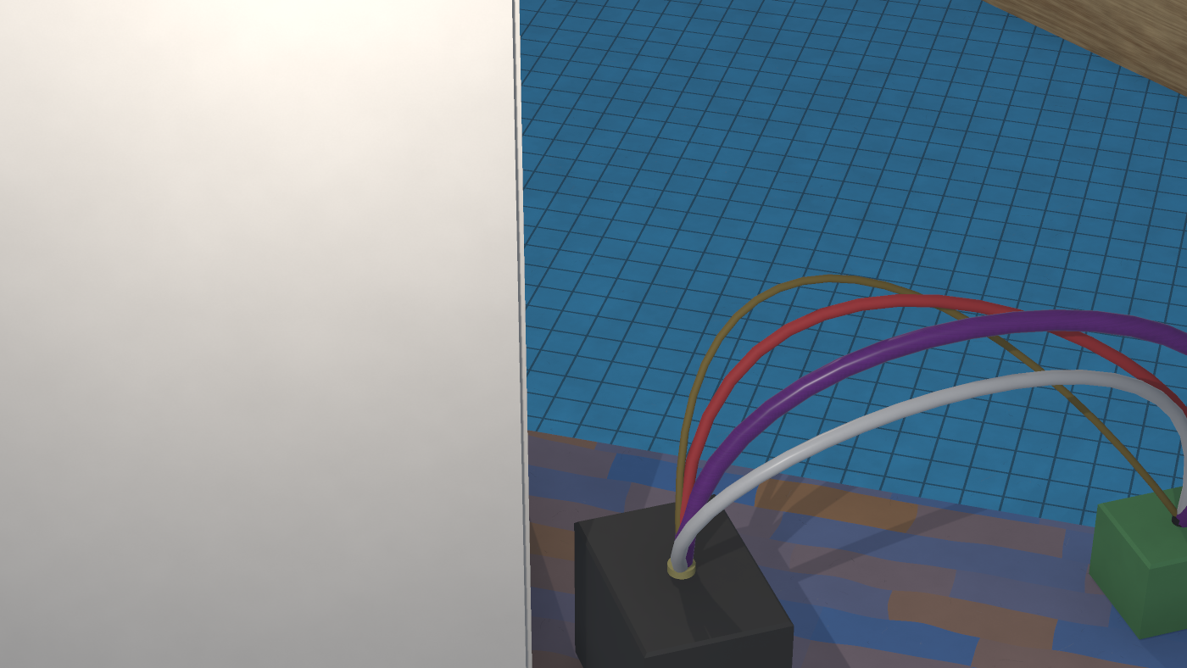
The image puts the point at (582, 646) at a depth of 5.3 ft.
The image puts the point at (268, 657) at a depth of 4.7 ft.
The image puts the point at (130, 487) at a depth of 4.4 ft.
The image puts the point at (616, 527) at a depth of 5.2 ft.
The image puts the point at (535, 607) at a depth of 5.5 ft.
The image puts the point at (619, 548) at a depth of 5.1 ft.
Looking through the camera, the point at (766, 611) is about 4.9 ft away.
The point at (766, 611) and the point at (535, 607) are 0.7 ft apart.
